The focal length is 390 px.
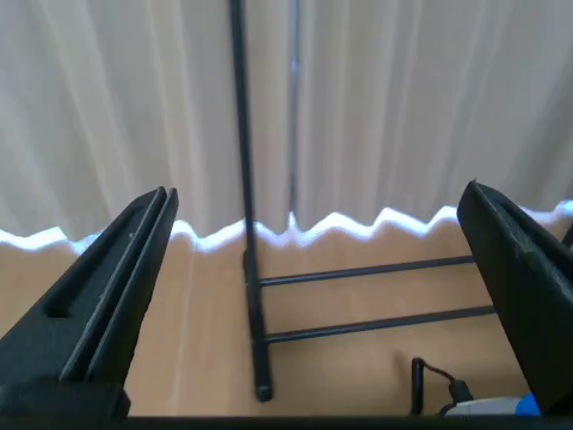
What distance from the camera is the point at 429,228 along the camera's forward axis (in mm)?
1130

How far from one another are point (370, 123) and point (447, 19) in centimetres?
25.9

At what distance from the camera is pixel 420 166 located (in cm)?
101.3

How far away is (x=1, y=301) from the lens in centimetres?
93.8

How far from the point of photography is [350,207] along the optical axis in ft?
3.588

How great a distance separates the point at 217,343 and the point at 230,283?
16.7 cm

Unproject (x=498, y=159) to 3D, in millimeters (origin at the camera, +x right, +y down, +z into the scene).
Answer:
(552, -145, 1011)

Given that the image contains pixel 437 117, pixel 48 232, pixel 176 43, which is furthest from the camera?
pixel 48 232

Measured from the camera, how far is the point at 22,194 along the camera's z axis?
0.988 m

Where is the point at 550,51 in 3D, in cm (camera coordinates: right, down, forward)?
(57.1, -35.3, 83.3)

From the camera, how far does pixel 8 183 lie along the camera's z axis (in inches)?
37.84

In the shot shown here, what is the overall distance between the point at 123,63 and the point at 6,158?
395mm

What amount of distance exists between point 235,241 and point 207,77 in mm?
458

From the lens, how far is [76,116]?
883 mm

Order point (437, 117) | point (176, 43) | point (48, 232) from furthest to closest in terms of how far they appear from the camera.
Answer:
point (48, 232) → point (437, 117) → point (176, 43)

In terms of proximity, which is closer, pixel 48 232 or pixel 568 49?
pixel 568 49

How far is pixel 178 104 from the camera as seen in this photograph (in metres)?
0.848

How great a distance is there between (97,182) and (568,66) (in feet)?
3.792

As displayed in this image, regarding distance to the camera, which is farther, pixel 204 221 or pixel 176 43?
pixel 204 221

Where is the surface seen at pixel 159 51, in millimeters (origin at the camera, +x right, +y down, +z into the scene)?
(-260, -333, 788)

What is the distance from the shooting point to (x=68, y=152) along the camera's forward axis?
3.041 feet

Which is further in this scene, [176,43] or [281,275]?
[281,275]

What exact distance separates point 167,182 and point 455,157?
751 millimetres
